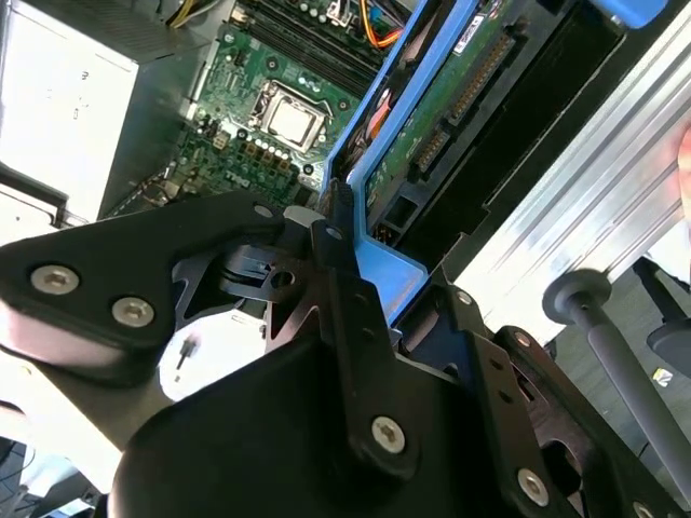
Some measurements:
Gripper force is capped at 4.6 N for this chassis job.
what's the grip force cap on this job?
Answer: The grip force is capped at 4.6 N.
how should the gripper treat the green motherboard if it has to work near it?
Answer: Keep the metal and hard edges off the board and avoid pressing on its components or the socket.
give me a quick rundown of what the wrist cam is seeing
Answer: The black gripper linkage fills the lower part of the view, over an open computer chassis. Inside there's a green motherboard with a socketed chip, some coloured wires and a blue frame piece. A ridged silver metal surface and a grey rod with a round end are off to the right.
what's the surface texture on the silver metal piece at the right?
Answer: long parallel ridges
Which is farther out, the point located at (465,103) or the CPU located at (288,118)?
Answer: the CPU
